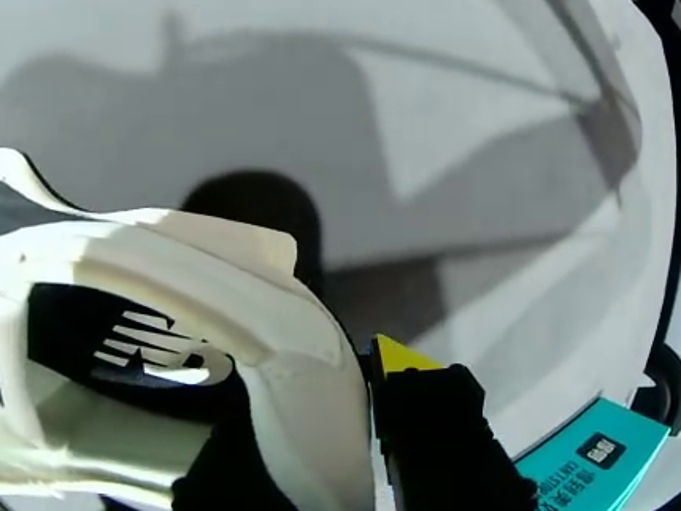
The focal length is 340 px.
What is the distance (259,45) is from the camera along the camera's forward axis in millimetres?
141

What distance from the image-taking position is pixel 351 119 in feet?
0.54

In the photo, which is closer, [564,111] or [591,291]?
[564,111]

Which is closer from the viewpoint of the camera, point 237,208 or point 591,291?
point 237,208

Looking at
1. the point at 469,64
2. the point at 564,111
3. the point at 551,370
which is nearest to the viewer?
the point at 469,64

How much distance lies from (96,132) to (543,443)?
0.51 m

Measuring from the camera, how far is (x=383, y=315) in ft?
0.64

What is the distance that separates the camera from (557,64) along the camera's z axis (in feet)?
0.69

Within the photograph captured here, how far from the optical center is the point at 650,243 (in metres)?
0.34

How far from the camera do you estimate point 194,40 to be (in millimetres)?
130

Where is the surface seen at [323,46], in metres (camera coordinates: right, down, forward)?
(-0.011, -0.108, 0.151)

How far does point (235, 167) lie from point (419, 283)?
123 mm

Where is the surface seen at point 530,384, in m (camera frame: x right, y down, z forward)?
(0.178, 0.131, 0.270)

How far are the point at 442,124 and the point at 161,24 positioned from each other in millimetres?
170

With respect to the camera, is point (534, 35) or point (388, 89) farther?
point (534, 35)

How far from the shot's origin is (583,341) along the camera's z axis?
295 mm

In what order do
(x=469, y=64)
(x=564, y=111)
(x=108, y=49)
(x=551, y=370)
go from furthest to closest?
(x=551, y=370), (x=564, y=111), (x=469, y=64), (x=108, y=49)

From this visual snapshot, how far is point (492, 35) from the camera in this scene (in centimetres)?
18.3

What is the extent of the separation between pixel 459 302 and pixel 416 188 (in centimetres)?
8.4

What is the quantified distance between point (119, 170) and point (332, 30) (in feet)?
0.43

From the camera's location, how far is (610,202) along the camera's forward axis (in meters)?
0.27

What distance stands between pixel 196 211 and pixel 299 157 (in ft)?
0.19

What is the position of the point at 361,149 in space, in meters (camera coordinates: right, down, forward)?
(0.010, -0.055, 0.170)
